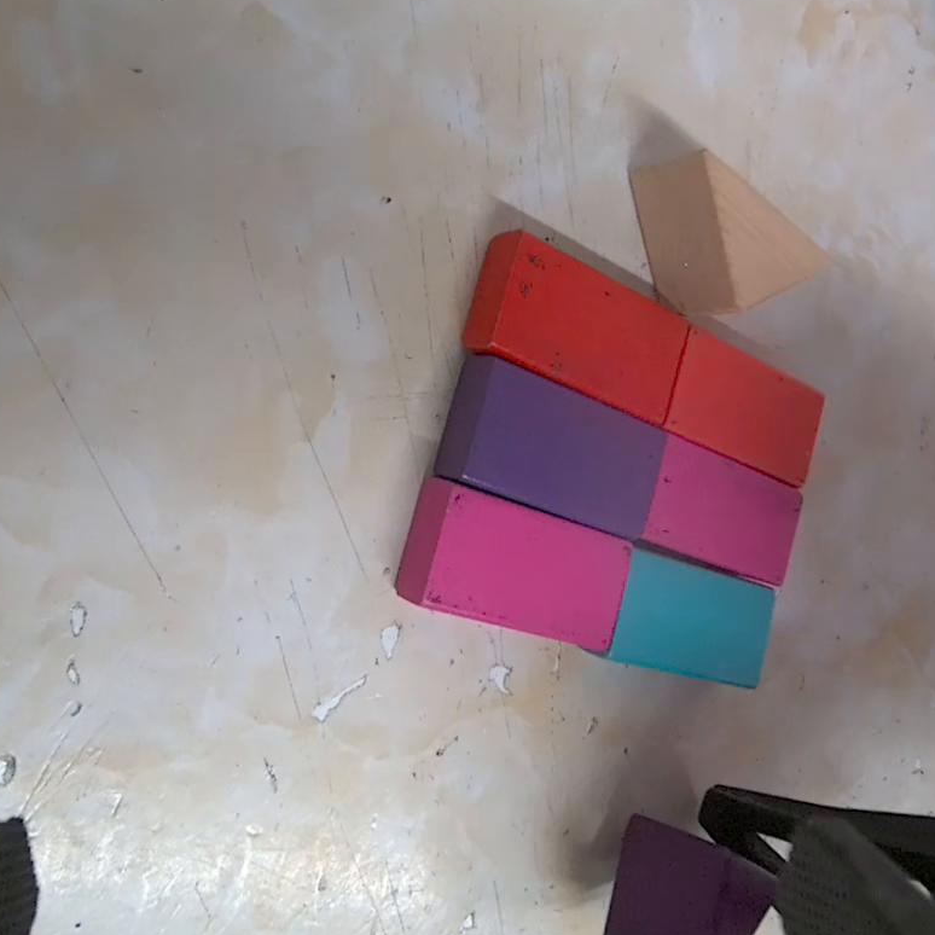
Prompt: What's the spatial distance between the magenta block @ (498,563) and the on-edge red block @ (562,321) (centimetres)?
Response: 5.9cm

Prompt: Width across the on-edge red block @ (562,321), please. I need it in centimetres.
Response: 2.9cm

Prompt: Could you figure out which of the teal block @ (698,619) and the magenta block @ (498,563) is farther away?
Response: the teal block

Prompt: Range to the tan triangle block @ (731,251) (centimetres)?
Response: 21.1cm

